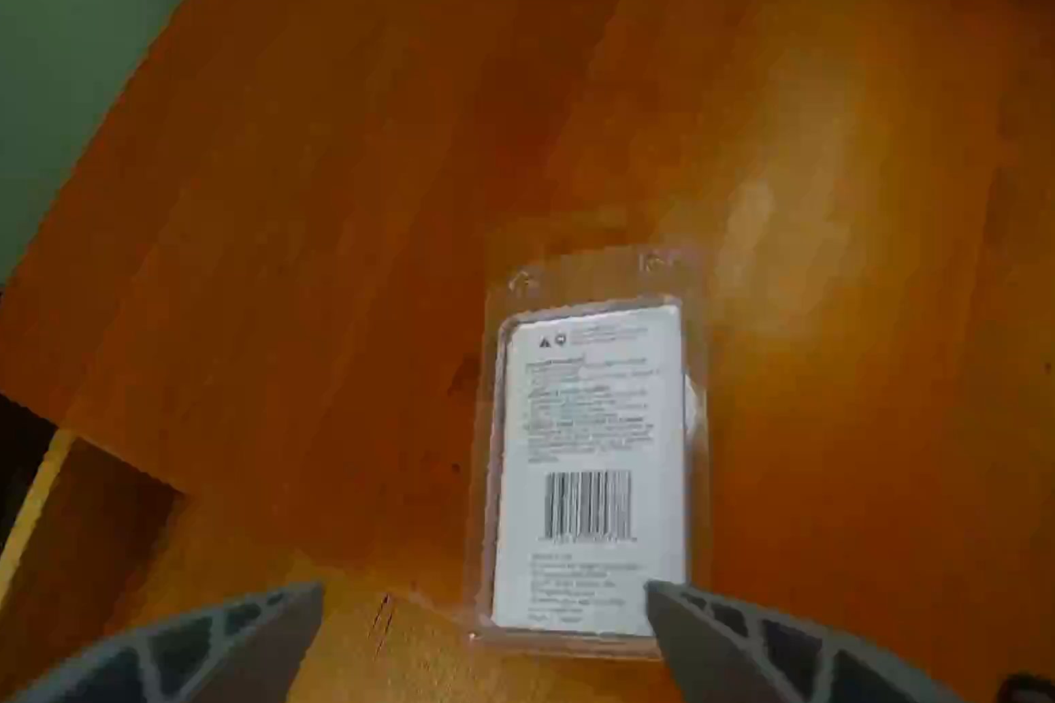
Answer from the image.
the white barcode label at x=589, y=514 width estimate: 56 millimeters
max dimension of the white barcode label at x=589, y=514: 98 millimeters
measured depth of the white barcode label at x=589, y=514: 191 millimeters
